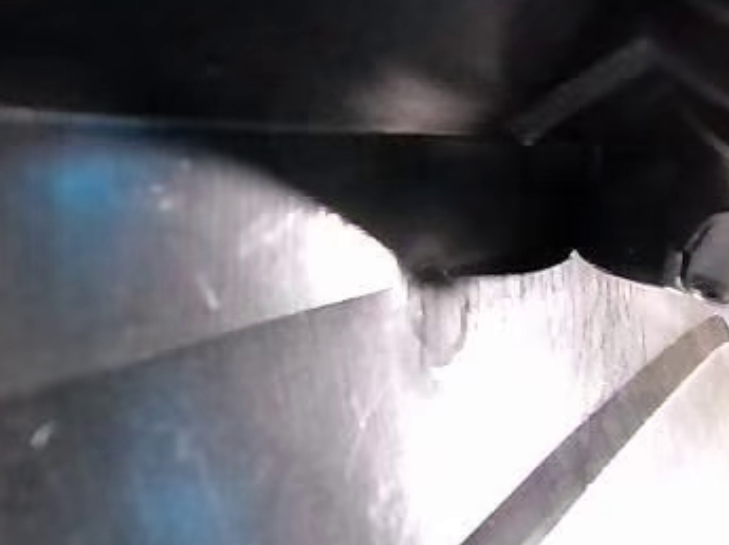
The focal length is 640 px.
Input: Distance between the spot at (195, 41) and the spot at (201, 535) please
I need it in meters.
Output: 0.076
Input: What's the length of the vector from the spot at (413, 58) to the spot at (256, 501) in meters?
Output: 0.080
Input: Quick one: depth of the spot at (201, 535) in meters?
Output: 0.099
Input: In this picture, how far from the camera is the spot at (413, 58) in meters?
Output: 0.112
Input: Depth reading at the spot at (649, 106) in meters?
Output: 0.116
